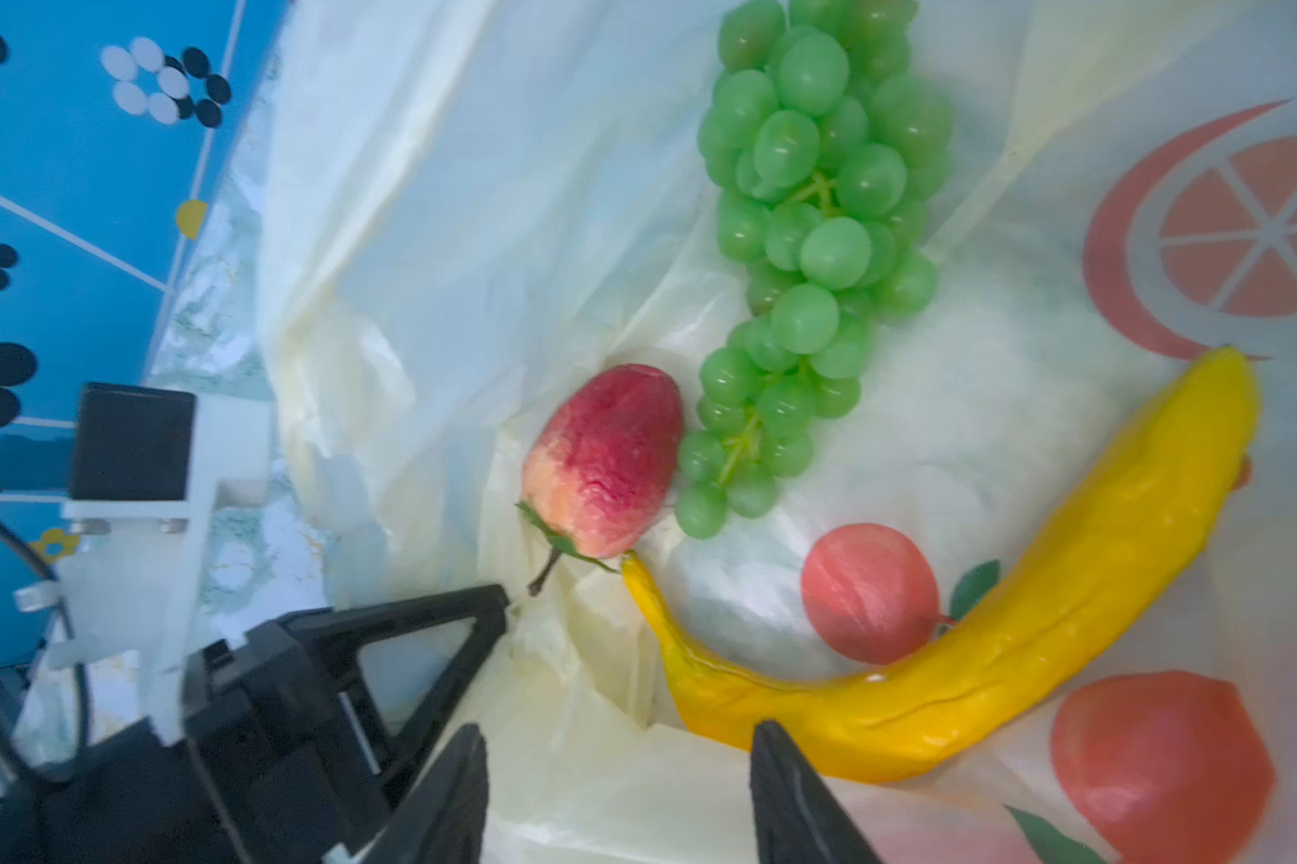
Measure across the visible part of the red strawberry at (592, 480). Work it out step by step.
True size ≈ 4.8 cm
Opposite edges: (527, 457), (661, 505)
Size in pixels = sqrt((661 - 527)^2 + (505 - 457)^2) = 142 px
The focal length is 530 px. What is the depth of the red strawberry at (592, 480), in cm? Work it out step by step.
Depth = focal length * true size / size in pixels = 530 * 4.8 / 142 = 17.9 cm
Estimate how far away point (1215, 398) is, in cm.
13.8
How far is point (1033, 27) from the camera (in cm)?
18.4
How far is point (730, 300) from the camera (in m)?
0.210
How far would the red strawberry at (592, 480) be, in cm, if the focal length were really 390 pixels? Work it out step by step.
Depth = focal length * true size / size in pixels = 390 * 4.8 / 142 = 13.2 cm
